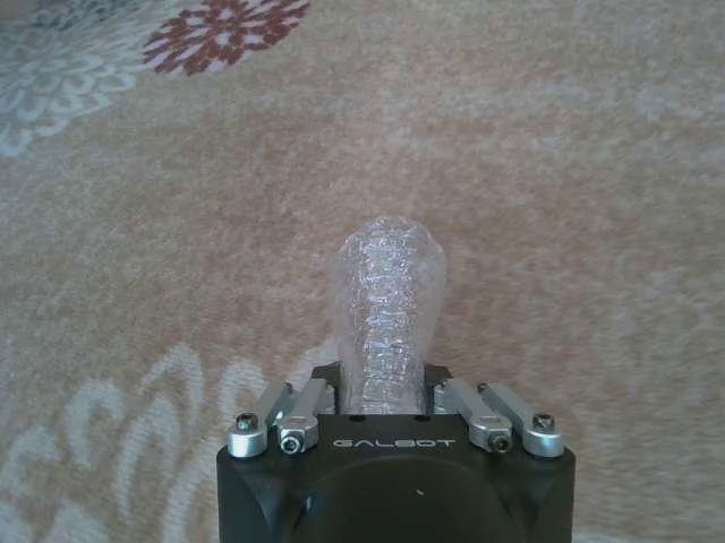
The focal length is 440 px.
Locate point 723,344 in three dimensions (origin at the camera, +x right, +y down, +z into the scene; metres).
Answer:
(0.177, 0.034, 0.211)

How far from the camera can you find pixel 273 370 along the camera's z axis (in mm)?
251

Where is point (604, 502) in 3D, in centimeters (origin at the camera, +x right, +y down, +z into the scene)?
(10.4, 9.7, 18.5)

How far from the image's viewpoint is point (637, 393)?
0.207 meters

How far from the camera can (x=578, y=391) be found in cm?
21.2

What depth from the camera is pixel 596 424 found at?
203 mm

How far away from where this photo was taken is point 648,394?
205 millimetres

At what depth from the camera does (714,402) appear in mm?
197

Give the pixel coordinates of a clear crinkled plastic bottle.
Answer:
[387, 311]

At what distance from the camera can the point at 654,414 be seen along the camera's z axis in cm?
20.1

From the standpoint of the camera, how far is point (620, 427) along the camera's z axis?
201 millimetres
